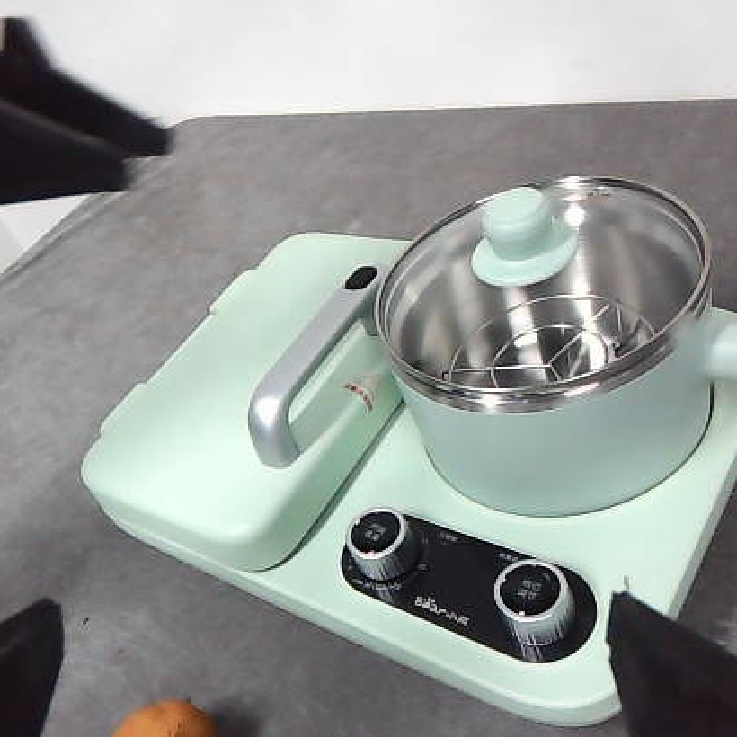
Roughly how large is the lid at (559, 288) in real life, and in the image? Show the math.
Actual span ≈ 15.4 cm
Endpoints: (385, 340), (709, 244)
Apparent span = √((709 - 385)² + (340 - 244)²) = 338 px
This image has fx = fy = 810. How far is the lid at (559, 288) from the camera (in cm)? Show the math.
Depth = focal length × actual span / apparent span = 810 × 15.4 / 338 = 36.9 cm
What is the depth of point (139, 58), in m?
1.065
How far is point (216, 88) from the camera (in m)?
1.033
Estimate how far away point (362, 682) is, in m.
0.442
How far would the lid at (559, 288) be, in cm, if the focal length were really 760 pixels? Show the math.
Depth = focal length × actual span / apparent span = 760 × 15.4 / 338 = 34.6 cm
